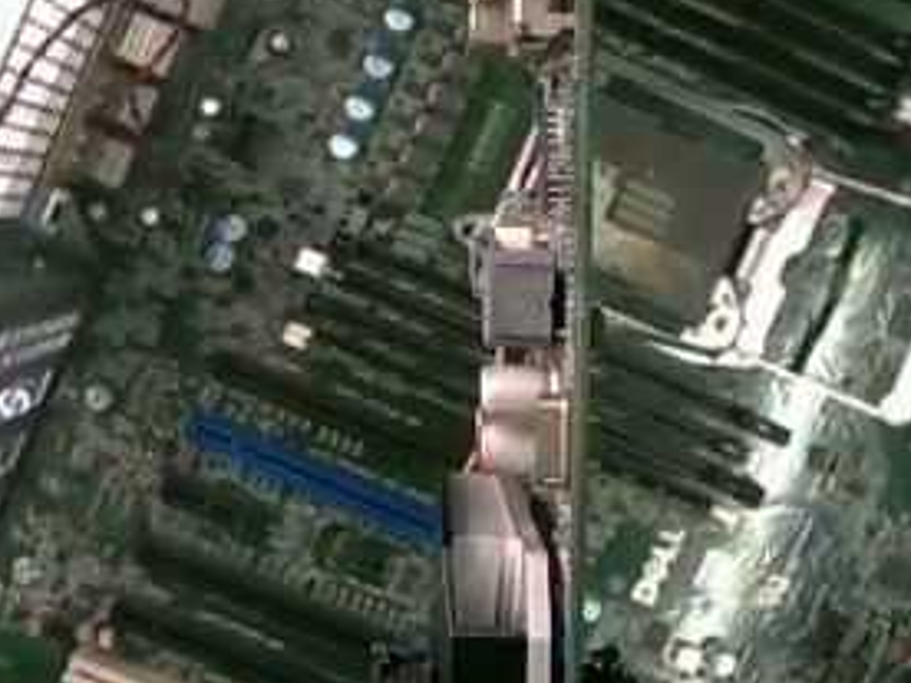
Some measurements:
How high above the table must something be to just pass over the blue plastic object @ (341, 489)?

29 millimeters

